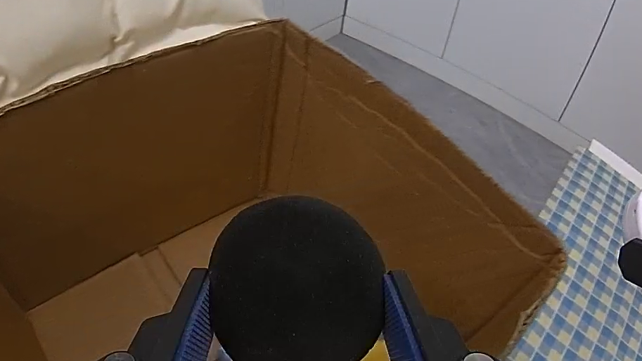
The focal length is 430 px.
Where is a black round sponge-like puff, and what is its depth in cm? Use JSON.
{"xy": [296, 276], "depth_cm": 10.6}
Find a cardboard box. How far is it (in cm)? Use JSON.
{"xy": [69, 209], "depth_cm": 30.7}
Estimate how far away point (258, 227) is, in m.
0.110
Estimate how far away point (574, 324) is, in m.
0.348
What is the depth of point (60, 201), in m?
0.296
